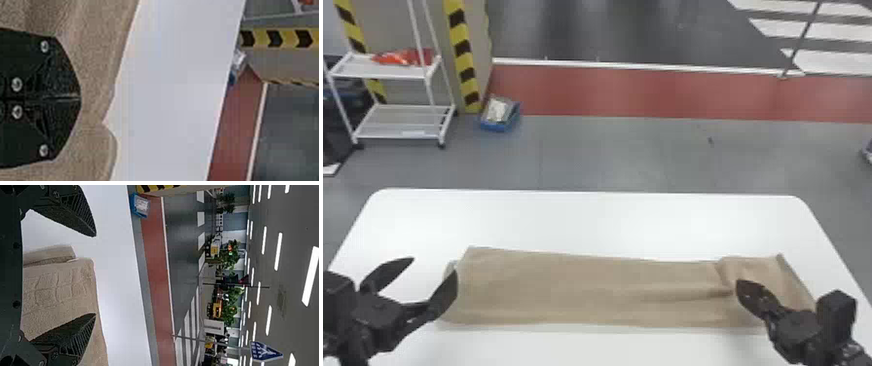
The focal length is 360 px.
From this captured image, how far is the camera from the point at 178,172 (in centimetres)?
42.5

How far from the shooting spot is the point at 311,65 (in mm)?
2441

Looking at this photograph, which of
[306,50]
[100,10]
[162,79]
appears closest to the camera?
[100,10]

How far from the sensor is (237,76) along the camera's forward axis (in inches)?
88.77

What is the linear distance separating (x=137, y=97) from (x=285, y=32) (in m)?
2.073

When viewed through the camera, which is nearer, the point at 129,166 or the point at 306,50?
the point at 129,166

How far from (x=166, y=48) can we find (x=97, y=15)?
0.388 feet

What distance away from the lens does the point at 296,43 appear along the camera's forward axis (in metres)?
2.186

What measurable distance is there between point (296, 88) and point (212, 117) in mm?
3981

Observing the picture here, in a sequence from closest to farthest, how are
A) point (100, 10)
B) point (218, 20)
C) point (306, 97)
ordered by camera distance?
point (100, 10) < point (218, 20) < point (306, 97)

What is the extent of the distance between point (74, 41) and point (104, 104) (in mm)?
56

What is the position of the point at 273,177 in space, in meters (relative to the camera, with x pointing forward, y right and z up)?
(3.606, 1.194, -0.902)

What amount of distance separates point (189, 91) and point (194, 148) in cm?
7.6

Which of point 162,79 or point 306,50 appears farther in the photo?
point 306,50

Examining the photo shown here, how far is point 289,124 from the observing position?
403.4 centimetres

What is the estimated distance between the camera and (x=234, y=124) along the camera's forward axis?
261.7 cm

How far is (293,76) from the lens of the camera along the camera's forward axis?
8.901ft

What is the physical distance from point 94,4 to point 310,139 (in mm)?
5414

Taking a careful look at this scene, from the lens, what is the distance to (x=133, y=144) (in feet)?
1.162

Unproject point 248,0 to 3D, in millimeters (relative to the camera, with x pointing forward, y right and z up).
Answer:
(2427, 622, 621)

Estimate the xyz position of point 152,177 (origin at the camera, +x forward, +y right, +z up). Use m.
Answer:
(0.381, -0.007, -0.092)

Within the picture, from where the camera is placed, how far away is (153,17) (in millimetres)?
371

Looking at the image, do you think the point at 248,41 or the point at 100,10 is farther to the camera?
the point at 248,41
